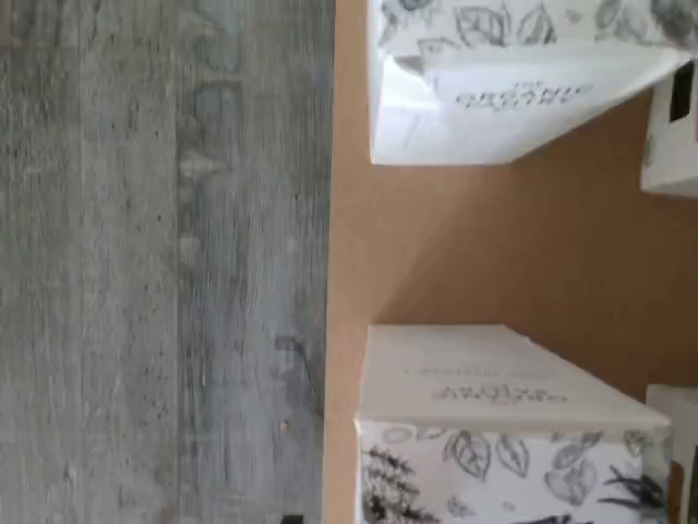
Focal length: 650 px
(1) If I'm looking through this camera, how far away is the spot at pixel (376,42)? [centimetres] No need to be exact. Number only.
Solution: 13
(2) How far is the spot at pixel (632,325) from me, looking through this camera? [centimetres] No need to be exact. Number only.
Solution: 31
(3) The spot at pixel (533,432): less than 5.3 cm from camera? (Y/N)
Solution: N
